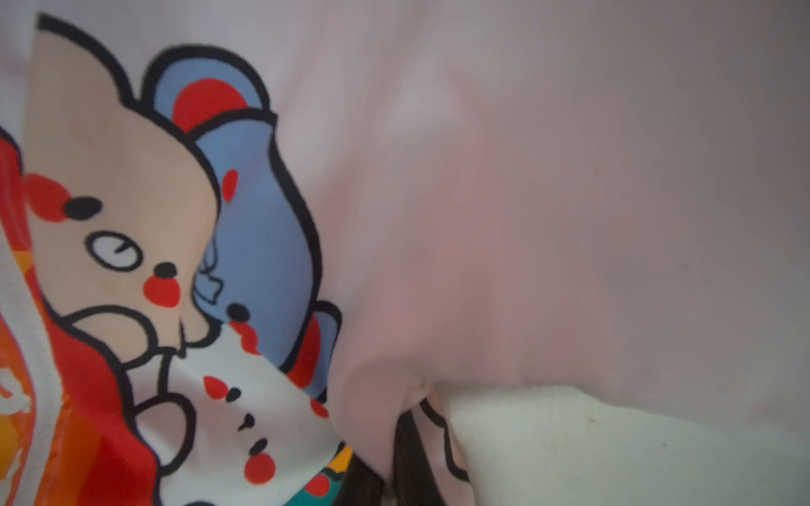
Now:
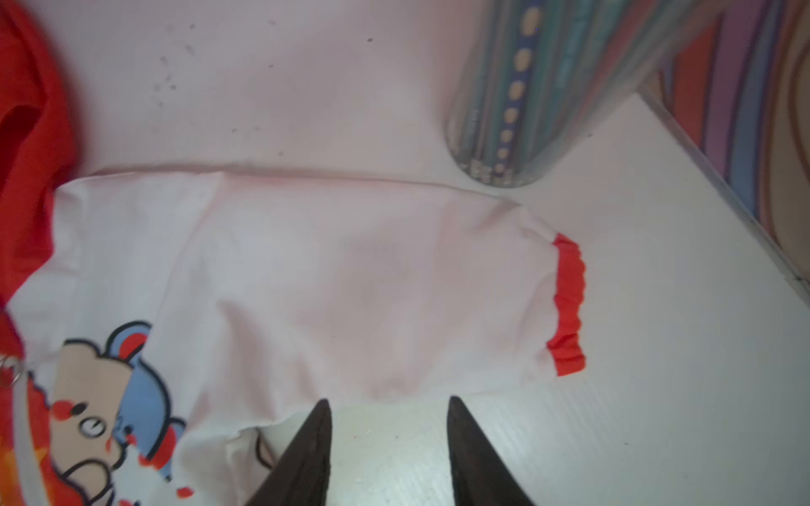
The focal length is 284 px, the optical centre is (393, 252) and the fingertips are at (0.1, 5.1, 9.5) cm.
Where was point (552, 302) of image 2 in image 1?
out of view
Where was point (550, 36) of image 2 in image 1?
out of view
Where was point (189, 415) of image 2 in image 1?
[347, 303]
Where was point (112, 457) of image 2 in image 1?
[175, 322]
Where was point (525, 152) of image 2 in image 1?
out of view
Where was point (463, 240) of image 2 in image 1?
out of view
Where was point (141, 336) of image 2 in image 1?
[230, 93]
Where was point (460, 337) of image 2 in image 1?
out of view
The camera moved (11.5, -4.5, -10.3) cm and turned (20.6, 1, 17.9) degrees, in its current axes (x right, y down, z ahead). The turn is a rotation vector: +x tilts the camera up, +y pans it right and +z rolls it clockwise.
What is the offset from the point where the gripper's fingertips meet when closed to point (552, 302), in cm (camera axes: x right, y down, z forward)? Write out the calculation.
Match in image 1: out of view, so can't triangulate
Depth by eye ~ 17.0 cm
Right of the camera ~ 9.5 cm
Down from the camera ~ 2.8 cm
Offset = (right, down, depth) - fingertips = (9.5, 2.8, 17.0) - (0.1, 5.1, 9.5) = (9.4, -2.3, 7.5) cm
Between the fingers? no
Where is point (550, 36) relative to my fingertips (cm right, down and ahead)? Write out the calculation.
Match in image 1: out of view, so can't triangulate
Depth by eye ~ 10.9 cm
Right of the camera ~ 6.1 cm
Down from the camera ~ -7.8 cm
Offset = (right, down, depth) - fingertips = (6.1, -7.8, 10.9) - (0.1, 5.1, 9.5) = (6.0, -12.9, 1.4) cm
Between the fingers? no
